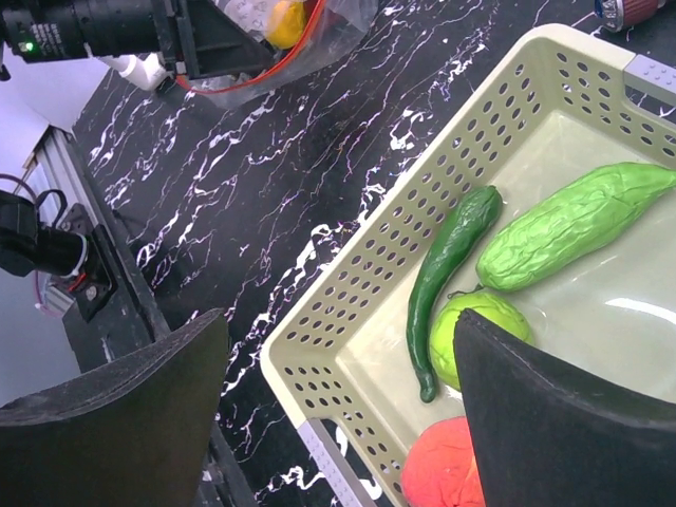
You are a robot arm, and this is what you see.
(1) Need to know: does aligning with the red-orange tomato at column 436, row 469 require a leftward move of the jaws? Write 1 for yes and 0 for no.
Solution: 0
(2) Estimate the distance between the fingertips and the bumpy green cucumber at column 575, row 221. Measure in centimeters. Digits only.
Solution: 19.4
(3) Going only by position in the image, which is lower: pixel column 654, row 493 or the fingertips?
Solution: pixel column 654, row 493
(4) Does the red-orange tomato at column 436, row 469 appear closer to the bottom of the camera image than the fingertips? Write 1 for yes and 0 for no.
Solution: 1
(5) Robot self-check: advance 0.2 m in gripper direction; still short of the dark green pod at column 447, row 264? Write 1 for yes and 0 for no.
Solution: 0
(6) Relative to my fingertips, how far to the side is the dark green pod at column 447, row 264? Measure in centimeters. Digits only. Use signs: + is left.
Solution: -7.7
